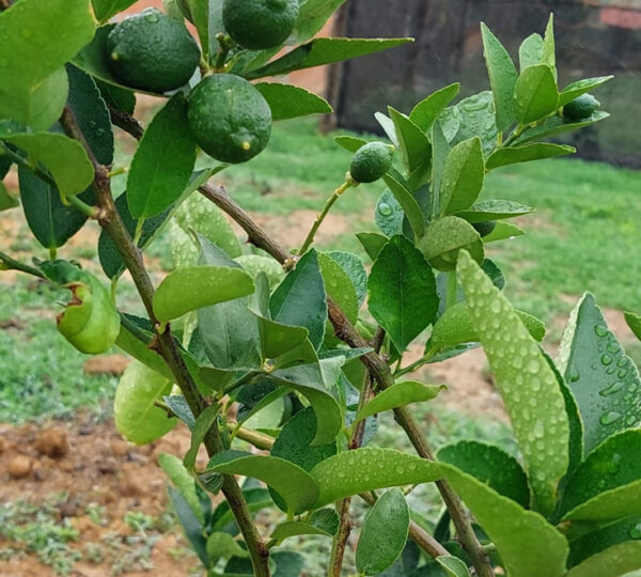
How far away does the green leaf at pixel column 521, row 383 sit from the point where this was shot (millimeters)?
481mm
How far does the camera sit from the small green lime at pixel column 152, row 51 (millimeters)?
500mm
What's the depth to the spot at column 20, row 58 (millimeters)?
465mm
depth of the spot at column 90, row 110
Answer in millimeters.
546mm
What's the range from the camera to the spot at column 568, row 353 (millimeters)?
574mm
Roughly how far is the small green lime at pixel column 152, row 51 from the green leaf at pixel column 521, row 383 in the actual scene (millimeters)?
181mm
